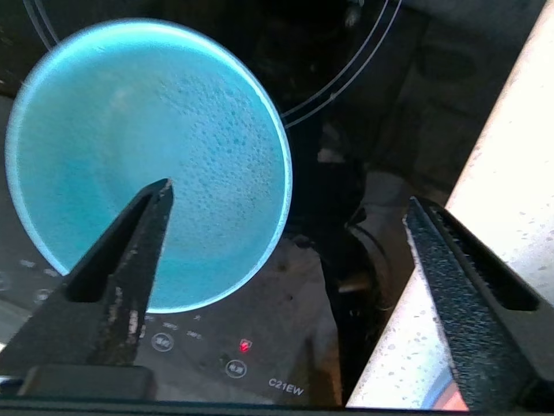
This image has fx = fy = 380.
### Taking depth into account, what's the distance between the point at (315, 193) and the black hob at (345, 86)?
5.3 centimetres

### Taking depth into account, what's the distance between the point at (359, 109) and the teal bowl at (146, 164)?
10.6 centimetres

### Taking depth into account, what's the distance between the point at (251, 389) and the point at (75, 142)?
16.8 centimetres

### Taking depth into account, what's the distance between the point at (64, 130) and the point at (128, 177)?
3.6 centimetres

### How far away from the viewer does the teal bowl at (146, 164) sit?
18.3 centimetres

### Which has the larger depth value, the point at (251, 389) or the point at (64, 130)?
the point at (251, 389)

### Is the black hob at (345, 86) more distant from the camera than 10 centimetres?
yep

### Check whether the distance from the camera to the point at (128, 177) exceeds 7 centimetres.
yep

